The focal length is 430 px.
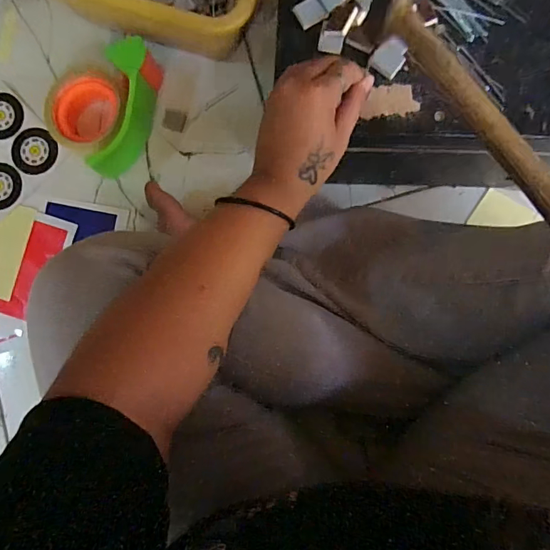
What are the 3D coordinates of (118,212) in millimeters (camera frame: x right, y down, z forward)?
(-191, -74, 512)

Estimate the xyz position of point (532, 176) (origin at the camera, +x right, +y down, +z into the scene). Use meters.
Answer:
(0.140, -0.054, 0.249)

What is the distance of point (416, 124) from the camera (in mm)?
375

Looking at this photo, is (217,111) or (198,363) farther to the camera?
(217,111)

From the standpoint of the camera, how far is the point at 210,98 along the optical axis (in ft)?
1.711

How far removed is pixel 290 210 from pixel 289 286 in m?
0.091

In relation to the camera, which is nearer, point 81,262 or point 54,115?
point 81,262

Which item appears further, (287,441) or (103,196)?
(103,196)

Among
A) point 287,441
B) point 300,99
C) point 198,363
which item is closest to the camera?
point 198,363

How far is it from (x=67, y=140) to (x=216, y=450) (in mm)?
382

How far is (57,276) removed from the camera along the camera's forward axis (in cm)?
31.8

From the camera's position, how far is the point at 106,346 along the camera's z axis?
0.807ft

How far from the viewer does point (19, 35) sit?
52.3 centimetres

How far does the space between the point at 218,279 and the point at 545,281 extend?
0.778 feet

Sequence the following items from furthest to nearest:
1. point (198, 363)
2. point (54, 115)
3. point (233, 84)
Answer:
point (233, 84) → point (54, 115) → point (198, 363)

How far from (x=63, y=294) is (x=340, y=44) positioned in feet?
0.999

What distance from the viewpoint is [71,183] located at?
515 millimetres

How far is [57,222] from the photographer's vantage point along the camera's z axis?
1.683ft

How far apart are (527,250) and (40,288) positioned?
0.373 meters

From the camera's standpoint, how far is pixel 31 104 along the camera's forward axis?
0.524 metres

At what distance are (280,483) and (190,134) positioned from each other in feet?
1.288

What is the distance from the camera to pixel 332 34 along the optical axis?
1.225ft

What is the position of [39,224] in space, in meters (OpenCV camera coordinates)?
(-0.289, -0.061, 0.511)
